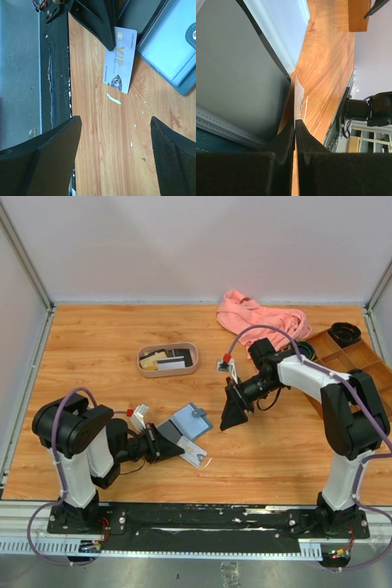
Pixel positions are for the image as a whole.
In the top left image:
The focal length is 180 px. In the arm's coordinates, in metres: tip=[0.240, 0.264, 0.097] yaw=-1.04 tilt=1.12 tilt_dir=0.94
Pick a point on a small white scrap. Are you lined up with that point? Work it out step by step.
Small white scrap: pixel (113, 99)
Spot straight below the gripper: (159, 118)
Gap right in the picture ≈ -0.076 m
Gap up in the picture ≈ 0.027 m
Picture right, in the arm's axes = (cos(yaw), sin(yaw)) = (cos(-1.04), sin(-1.04)) = (0.506, -0.862)
Picture up, in the arm's axes = (-sin(yaw), cos(yaw)) = (0.862, 0.506)
Move = gap right × picture right + gap up × picture up = -0.076 × (0.506, -0.862) + 0.027 × (0.862, 0.506) = (-0.015, 0.079) m
New position = tip + move = (0.240, 0.264) + (-0.015, 0.079) = (0.225, 0.343) m
Distance to move = √((-0.015)² + 0.079²) = 0.080 m
Lined up (within 0.02 m)? 0.080 ≥ 0.02, so no
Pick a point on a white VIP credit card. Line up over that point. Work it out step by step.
White VIP credit card: pixel (120, 59)
Spot straight below the gripper: (159, 118)
Gap right in the picture ≈ -0.053 m
Gap up in the picture ≈ 0.081 m
Picture right, in the arm's axes = (cos(yaw), sin(yaw)) = (cos(-1.04), sin(-1.04)) = (0.506, -0.862)
Picture up, in the arm's axes = (-sin(yaw), cos(yaw)) = (0.862, 0.506)
Move = gap right × picture right + gap up × picture up = -0.053 × (0.506, -0.862) + 0.081 × (0.862, 0.506) = (0.043, 0.087) m
New position = tip + move = (0.240, 0.264) + (0.043, 0.087) = (0.283, 0.351) m
Distance to move = √(0.043² + 0.087²) = 0.097 m
Already lined up (within 0.02 m)? 0.097 ≥ 0.02, so no
